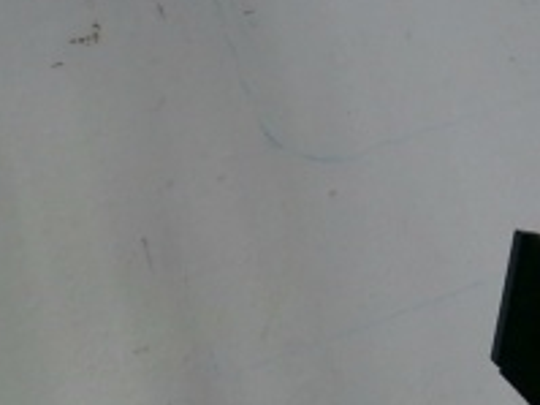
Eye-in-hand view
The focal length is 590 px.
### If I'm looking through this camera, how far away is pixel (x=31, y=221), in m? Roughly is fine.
0.23 meters

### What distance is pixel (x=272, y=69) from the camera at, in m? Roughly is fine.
0.27 meters

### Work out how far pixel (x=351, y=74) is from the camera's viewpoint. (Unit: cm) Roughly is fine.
28 centimeters

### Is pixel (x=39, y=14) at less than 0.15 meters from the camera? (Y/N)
N

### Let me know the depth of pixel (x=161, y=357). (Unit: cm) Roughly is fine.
24 centimeters

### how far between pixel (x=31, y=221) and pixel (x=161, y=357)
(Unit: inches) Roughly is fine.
3 inches

